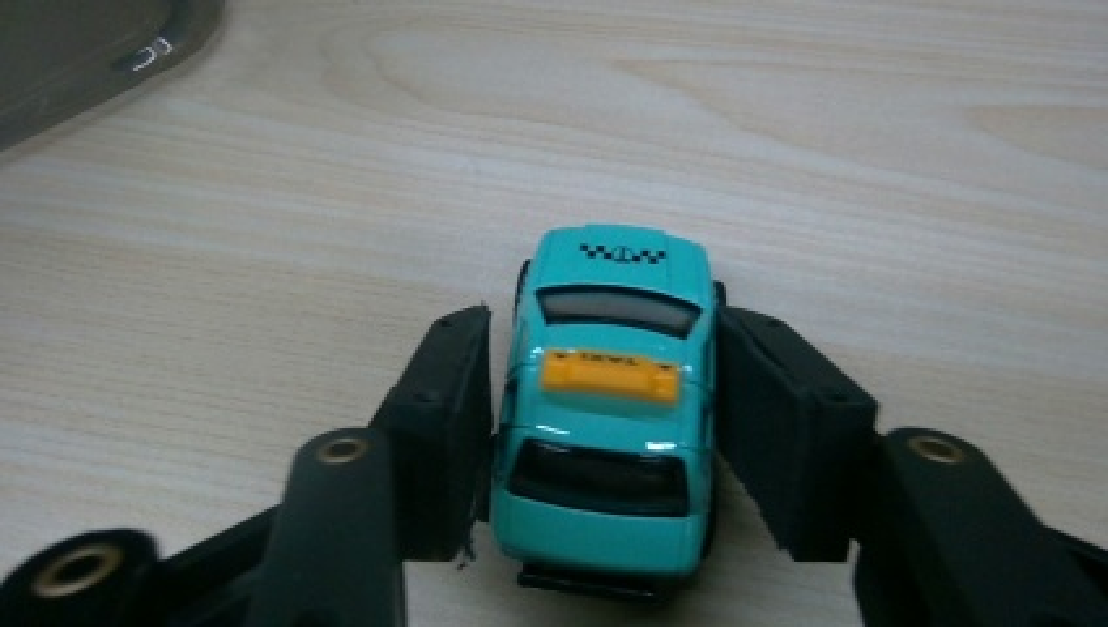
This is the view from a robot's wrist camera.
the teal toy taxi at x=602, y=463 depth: 8.0 centimeters
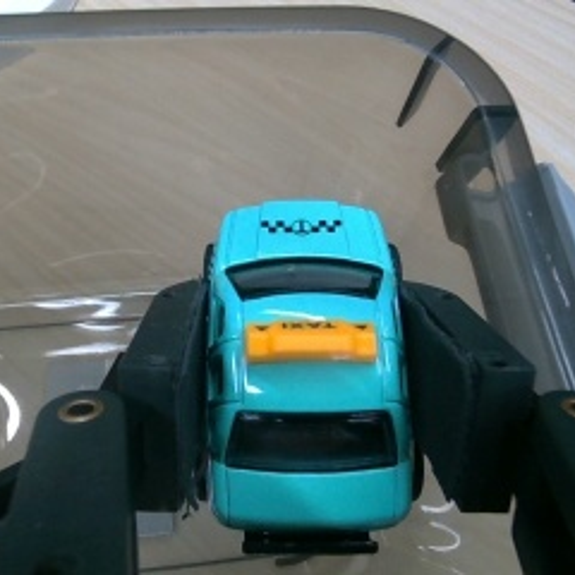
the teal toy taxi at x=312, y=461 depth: 8.1 centimeters
